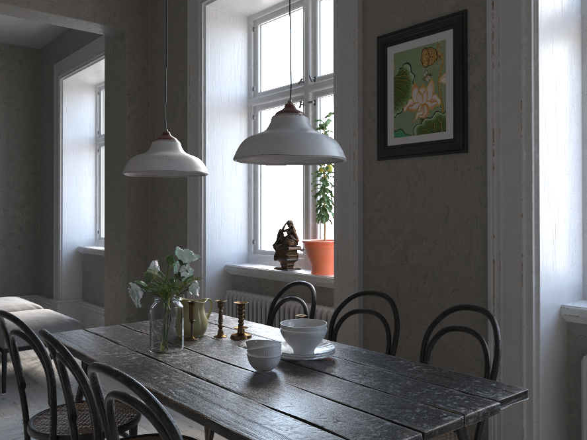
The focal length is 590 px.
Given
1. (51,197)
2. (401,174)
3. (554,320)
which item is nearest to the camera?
(554,320)

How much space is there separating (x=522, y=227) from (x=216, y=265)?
2.48 m

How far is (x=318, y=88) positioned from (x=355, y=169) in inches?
40.6

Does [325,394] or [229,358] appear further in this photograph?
[229,358]

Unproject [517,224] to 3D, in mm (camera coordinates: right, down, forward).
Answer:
(884, 18, 2294)

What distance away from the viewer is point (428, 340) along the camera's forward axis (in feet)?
7.93

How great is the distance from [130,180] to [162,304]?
2.69 meters

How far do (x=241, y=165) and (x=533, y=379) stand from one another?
271 cm

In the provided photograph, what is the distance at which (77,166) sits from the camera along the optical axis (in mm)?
6689

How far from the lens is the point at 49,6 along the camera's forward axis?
4387mm

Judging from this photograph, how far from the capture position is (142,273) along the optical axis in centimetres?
488

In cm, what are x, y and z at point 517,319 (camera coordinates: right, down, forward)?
(88, 39, 230)

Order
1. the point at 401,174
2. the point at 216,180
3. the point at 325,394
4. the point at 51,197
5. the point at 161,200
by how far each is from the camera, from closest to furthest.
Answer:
the point at 325,394 → the point at 401,174 → the point at 216,180 → the point at 161,200 → the point at 51,197

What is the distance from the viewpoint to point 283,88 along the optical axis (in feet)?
13.6

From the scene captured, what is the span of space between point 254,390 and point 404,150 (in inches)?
55.3

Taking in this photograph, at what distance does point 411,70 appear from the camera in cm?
272

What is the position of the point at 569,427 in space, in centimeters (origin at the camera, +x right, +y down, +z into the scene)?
(113, 85, 239)

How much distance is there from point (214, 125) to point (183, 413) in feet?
9.31

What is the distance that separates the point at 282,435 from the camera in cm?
147

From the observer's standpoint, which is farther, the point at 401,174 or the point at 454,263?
the point at 401,174

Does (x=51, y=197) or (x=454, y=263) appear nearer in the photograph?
(x=454, y=263)

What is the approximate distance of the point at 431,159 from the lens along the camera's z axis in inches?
104

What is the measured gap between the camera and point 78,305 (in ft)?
22.0
